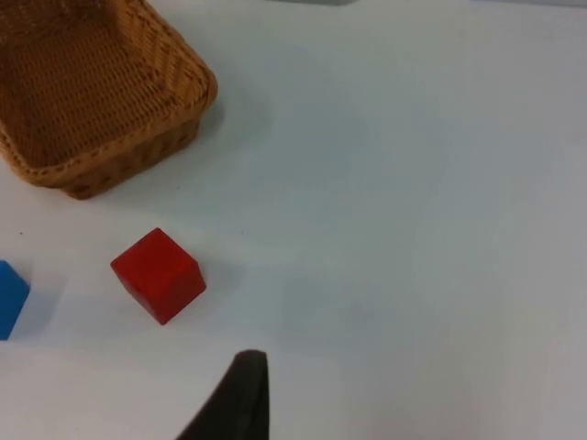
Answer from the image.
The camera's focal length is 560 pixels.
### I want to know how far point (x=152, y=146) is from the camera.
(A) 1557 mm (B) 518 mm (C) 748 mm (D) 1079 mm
(B)

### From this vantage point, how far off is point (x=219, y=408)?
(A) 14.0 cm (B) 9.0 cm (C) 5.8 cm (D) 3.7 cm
(B)

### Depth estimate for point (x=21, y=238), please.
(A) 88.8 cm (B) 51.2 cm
(B)

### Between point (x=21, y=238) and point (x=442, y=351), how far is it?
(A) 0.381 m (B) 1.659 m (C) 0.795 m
(A)

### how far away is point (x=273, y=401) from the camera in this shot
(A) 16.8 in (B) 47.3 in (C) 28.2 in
(A)

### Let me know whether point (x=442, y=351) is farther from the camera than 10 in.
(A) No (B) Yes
(B)

